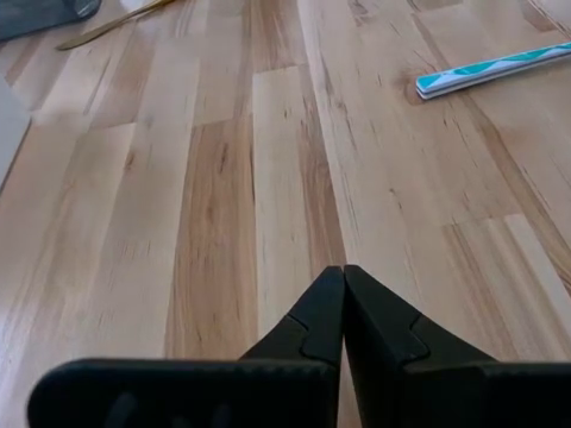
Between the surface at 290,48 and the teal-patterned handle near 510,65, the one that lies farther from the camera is the surface at 290,48.
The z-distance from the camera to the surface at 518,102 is 215 mm.
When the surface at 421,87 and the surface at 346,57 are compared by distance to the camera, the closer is the surface at 421,87.
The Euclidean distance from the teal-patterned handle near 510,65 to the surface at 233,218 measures 189 mm.
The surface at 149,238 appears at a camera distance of 211 mm.
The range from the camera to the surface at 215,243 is 200 mm.
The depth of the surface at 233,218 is 207 mm.
